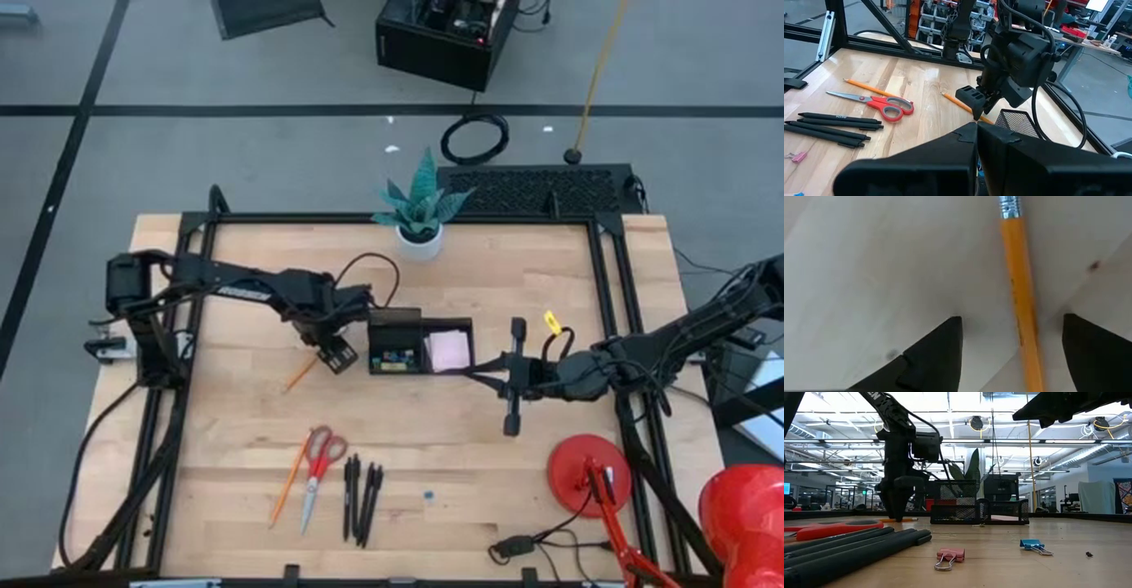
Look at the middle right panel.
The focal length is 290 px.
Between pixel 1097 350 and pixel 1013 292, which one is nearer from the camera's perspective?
pixel 1097 350

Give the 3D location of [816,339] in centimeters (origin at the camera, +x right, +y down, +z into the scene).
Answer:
(-5.4, 1.7, 11.7)

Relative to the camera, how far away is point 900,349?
0.115m

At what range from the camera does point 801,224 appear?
101 millimetres

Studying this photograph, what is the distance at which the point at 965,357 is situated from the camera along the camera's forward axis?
113mm

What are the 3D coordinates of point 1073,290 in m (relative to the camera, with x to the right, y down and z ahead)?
(0.041, -0.001, 0.098)

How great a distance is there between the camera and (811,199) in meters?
0.097

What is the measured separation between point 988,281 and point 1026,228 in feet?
0.073

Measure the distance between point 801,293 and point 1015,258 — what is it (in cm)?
7.9

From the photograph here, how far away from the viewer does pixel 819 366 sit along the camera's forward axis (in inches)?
4.79

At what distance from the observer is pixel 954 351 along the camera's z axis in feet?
0.295

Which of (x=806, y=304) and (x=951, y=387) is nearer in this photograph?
(x=951, y=387)

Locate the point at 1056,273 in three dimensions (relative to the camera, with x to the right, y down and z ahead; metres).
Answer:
(0.034, -0.007, 0.097)

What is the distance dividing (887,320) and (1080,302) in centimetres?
7.1

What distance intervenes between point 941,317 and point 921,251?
0.083 ft

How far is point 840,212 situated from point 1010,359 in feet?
0.263

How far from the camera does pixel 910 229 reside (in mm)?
97

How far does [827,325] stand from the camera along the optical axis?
11.4 cm

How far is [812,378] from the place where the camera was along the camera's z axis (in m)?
0.124

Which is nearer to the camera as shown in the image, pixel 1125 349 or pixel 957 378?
pixel 1125 349
